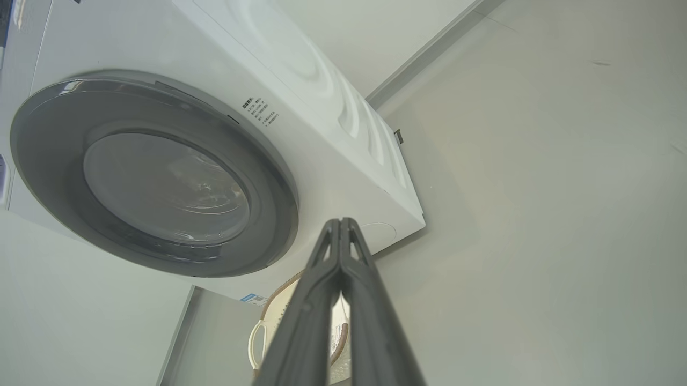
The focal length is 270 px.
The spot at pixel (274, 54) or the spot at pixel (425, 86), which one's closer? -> the spot at pixel (274, 54)
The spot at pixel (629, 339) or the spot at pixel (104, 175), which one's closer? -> the spot at pixel (629, 339)
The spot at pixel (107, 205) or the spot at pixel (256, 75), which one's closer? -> the spot at pixel (256, 75)
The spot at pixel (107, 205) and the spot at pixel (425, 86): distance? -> around 0.94 m
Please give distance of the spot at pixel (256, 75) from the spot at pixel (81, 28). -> around 0.20 m
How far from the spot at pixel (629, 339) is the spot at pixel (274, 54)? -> around 0.62 m
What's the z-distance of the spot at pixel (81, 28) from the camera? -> around 0.29 m
